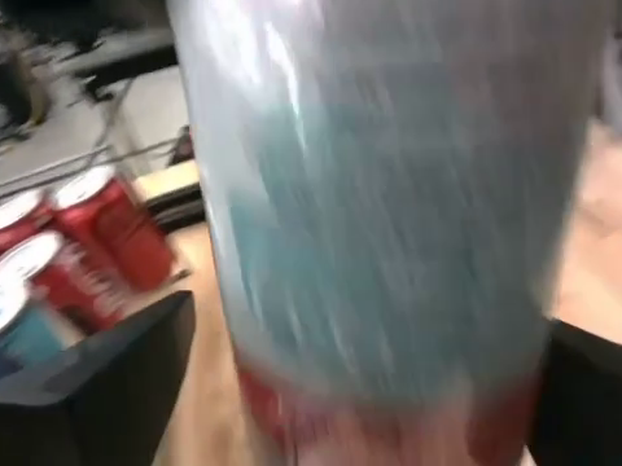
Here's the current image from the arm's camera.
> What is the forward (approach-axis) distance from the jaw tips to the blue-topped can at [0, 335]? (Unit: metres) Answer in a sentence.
It's 0.109 m.
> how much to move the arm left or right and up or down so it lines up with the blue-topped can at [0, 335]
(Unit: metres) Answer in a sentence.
Correction is 0.181 m to the left and 0.080 m down.
